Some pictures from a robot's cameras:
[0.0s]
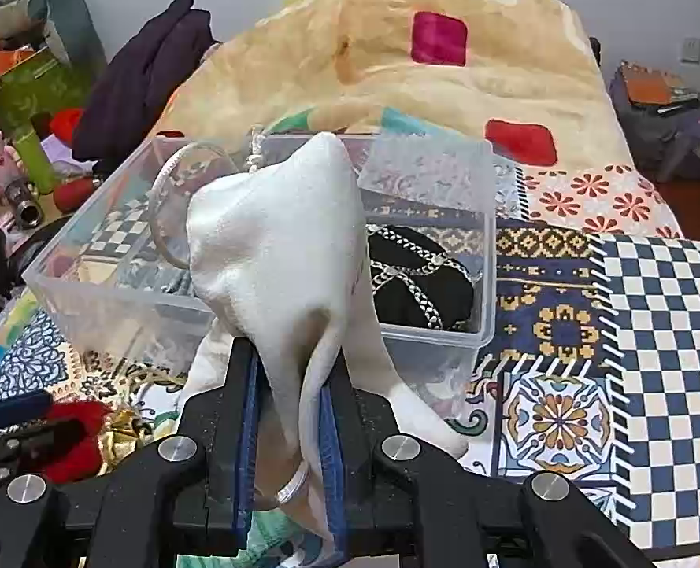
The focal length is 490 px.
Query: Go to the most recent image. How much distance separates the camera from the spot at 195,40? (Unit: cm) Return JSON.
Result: {"result_cm": 87.7}
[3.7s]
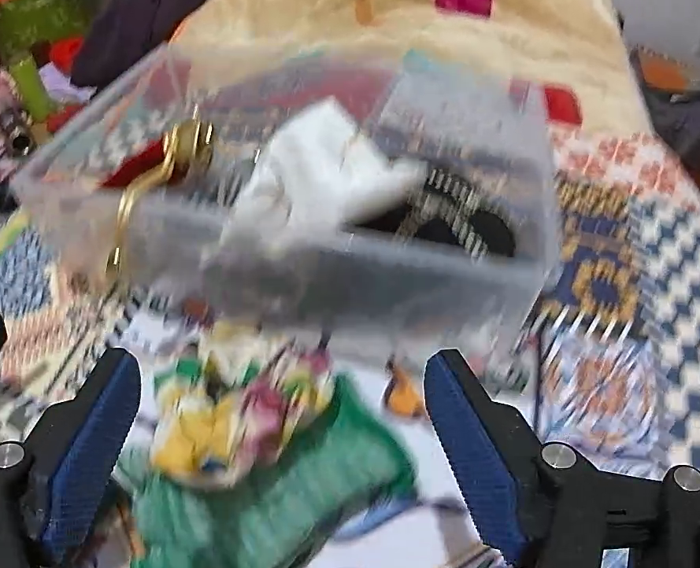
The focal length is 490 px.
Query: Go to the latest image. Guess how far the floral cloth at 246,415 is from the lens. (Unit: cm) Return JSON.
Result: {"result_cm": 15.8}
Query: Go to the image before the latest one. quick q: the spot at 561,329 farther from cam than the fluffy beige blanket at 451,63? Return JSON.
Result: {"result": false}
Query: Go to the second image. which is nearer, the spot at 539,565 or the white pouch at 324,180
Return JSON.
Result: {"result": "spot at 539,565"}
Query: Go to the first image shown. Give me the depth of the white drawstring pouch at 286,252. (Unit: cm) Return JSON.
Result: {"result_cm": 10.2}
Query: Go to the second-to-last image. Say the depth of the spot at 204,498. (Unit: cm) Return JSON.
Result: {"result_cm": 7.1}
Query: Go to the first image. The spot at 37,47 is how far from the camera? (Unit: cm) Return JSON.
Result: {"result_cm": 136.4}
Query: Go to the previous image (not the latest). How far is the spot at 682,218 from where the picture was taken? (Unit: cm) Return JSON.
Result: {"result_cm": 107.5}
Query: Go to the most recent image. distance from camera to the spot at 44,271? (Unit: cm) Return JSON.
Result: {"result_cm": 26.4}
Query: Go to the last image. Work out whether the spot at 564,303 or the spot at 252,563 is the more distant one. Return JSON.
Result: {"result": "spot at 564,303"}
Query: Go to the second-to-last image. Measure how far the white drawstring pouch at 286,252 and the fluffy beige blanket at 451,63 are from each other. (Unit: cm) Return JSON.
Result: {"result_cm": 65.0}
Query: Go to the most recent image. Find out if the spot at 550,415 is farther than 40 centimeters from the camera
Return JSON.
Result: {"result": false}
